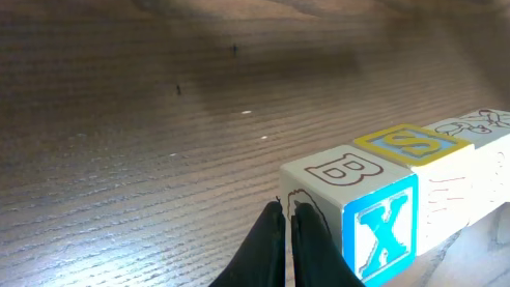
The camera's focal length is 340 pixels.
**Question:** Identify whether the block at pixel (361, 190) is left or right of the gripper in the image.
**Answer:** The answer is right.

